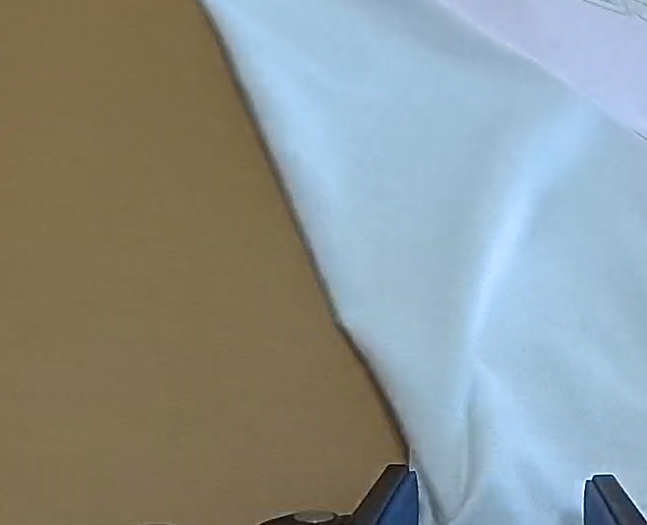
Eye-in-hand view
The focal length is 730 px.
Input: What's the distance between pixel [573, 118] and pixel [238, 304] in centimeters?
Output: 12.5 cm
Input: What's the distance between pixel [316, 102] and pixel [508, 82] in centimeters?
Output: 6.4 cm
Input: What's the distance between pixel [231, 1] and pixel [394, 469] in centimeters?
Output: 16.8 cm
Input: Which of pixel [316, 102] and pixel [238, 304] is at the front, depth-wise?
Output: pixel [238, 304]
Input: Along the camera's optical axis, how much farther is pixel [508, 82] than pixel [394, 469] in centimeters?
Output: 9.5 cm
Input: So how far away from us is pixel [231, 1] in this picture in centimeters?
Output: 23.3 cm
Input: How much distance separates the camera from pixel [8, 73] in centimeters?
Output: 20.7 cm
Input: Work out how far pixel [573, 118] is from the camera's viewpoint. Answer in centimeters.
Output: 22.4 cm
